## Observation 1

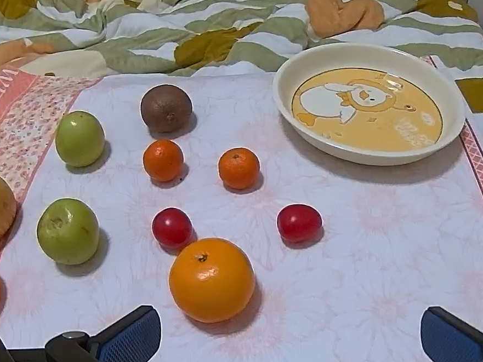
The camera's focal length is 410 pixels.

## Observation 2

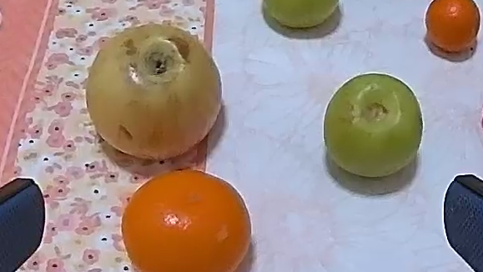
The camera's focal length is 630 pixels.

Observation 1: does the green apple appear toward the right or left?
Left
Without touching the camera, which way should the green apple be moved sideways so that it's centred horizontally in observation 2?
Left
